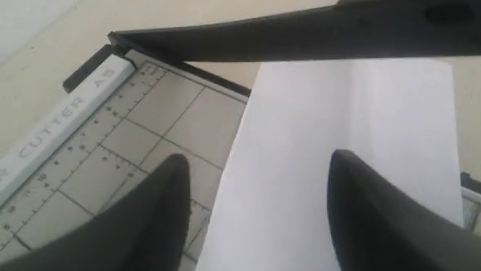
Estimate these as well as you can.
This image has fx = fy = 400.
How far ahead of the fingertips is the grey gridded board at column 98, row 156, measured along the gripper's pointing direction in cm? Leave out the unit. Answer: 9.2
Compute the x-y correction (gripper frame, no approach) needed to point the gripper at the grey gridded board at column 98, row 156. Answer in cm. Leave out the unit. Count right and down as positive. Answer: (-8.9, 3.9)
